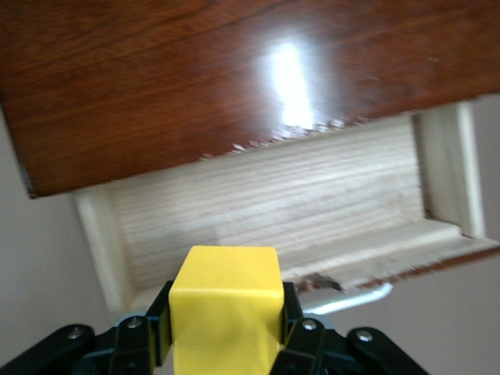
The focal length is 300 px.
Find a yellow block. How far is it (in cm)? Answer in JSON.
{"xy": [226, 297], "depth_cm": 12.9}
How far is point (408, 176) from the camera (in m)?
0.30
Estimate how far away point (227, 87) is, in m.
0.20
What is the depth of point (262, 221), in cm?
29.3
